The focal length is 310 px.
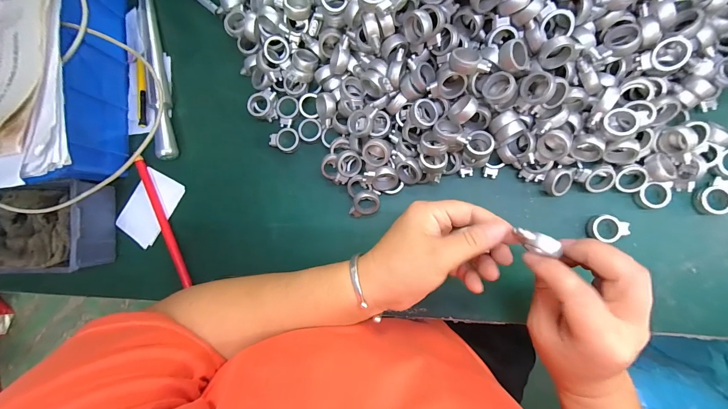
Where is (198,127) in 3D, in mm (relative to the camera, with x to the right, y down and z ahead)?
(-192, -90, 364)

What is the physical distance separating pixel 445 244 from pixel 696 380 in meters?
0.489

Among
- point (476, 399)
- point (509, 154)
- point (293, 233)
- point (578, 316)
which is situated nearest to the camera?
point (578, 316)

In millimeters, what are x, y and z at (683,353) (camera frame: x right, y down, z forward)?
(477, 222, 467)

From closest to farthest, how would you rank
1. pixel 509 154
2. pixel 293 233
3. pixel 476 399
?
pixel 476 399 → pixel 509 154 → pixel 293 233

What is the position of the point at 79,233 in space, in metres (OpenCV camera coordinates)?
(-0.296, 0.030, 0.326)

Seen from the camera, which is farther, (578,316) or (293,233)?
(293,233)

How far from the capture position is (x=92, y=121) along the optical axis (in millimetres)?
351

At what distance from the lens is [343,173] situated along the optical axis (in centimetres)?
31.9

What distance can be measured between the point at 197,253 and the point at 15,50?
23.9 centimetres

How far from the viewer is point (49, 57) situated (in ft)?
0.889

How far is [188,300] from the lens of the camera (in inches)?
10.31

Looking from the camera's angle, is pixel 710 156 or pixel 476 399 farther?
pixel 710 156

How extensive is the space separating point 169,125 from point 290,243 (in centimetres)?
19.4

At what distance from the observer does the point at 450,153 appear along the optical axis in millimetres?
308

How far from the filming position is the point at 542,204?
31.1 centimetres

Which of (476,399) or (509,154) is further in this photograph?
(509,154)

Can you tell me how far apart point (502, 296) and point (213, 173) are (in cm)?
33.6

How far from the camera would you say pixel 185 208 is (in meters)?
0.364

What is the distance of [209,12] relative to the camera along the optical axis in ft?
1.185

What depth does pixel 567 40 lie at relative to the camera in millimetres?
256

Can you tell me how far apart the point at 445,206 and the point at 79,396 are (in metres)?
0.243

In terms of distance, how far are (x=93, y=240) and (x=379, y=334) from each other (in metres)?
0.326
